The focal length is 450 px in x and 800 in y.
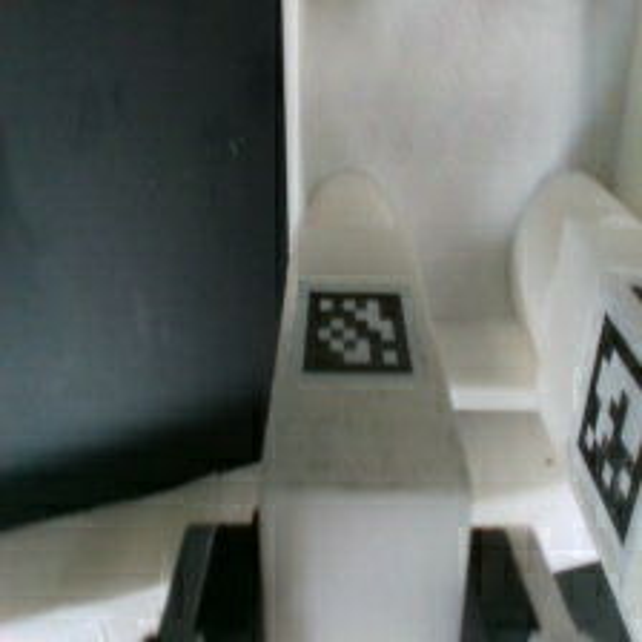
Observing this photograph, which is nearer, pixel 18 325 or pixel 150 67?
pixel 150 67

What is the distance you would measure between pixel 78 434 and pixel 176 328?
47 millimetres

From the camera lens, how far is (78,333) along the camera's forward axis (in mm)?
160

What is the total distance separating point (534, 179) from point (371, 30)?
5.3cm

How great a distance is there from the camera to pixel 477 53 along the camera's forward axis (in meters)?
0.125

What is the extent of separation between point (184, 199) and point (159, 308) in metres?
0.025

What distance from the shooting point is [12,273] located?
0.508ft

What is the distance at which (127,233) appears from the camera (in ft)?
0.494

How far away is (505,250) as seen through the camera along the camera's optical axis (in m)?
0.135

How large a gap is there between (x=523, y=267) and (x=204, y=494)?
118 millimetres

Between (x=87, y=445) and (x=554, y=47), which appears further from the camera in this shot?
(x=87, y=445)

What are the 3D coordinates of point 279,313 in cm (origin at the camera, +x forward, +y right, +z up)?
(15.7, -1.6, 0.0)

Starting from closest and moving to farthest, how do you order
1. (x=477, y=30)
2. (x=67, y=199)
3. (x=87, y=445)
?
1. (x=477, y=30)
2. (x=67, y=199)
3. (x=87, y=445)

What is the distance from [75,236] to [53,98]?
2.5 centimetres

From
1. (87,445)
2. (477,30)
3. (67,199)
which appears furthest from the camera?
(87,445)

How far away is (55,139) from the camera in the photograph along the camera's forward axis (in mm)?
143

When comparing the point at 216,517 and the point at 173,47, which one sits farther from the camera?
the point at 216,517

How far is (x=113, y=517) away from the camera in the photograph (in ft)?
0.569

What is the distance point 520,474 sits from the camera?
0.423 ft

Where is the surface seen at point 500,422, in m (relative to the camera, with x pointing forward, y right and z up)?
(0.134, 0.052, -0.018)

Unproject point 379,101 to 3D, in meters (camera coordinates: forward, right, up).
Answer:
(0.126, 0.015, 0.034)

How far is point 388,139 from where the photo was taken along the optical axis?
12.8 centimetres

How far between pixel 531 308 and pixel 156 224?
0.383 feet
